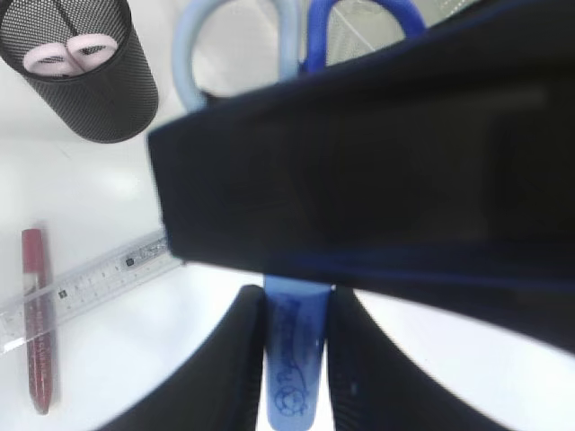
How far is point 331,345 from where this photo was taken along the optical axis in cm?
10.3

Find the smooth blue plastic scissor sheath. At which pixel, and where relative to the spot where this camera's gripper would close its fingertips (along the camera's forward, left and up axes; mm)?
(293,360), offset (-10, 1, -8)

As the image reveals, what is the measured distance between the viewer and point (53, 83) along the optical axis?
269 mm

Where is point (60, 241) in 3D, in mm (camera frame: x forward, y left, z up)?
(341, 174, -31)

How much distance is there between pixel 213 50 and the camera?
39.5cm

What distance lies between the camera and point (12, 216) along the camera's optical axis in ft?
1.124

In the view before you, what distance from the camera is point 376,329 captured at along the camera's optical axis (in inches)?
3.72

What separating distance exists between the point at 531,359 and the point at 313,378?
317 millimetres

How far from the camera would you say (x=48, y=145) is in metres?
0.359

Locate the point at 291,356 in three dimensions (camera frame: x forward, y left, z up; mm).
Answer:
(111, -1, -39)

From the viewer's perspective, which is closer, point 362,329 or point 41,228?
point 362,329

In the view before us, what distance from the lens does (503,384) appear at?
0.348 metres

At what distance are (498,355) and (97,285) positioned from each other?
0.316m

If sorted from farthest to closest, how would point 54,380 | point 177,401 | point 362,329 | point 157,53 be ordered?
point 157,53
point 54,380
point 362,329
point 177,401

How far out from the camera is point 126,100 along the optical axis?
318 mm

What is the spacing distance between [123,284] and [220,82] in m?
0.187

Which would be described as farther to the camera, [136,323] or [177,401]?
[136,323]

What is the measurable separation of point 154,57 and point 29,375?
0.876ft
